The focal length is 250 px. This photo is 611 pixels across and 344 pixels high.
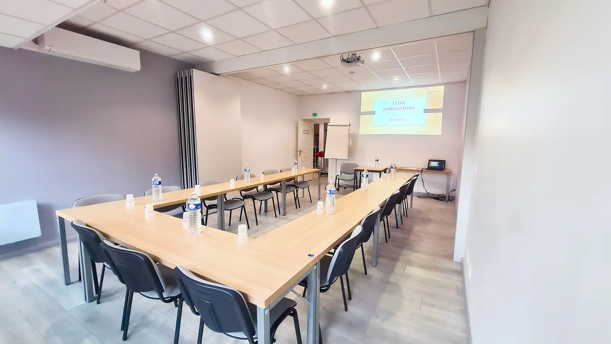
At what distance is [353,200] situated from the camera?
3014 millimetres

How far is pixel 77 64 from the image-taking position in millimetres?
3482

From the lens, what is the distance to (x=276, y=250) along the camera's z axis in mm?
1585

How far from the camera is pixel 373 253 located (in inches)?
117

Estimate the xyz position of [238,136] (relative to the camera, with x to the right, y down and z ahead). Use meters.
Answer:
(-1.55, -0.81, 5.63)

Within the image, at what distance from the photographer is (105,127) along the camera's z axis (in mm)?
3799

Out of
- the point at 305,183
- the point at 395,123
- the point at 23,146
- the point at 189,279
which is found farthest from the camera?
the point at 395,123

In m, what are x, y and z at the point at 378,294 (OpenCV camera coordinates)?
(0.70, 1.17, 2.35)

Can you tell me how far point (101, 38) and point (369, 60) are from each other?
4.21 meters

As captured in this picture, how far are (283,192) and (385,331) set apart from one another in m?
3.15

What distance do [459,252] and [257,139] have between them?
5286mm

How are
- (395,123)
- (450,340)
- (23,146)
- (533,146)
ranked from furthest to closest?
(395,123), (23,146), (450,340), (533,146)

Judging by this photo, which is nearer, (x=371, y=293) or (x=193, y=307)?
(x=193, y=307)

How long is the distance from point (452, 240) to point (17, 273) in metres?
5.39

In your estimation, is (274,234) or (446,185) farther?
(446,185)

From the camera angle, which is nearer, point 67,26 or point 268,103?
point 67,26

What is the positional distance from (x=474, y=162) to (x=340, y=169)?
15.6 feet

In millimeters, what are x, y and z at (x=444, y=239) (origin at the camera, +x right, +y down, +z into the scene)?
(2077, 1008, 3670)

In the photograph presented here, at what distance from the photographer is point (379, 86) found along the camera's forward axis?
6.56 m

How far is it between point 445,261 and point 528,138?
2510mm

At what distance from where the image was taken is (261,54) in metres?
4.29

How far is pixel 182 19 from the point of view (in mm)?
3076

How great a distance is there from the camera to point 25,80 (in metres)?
3.10
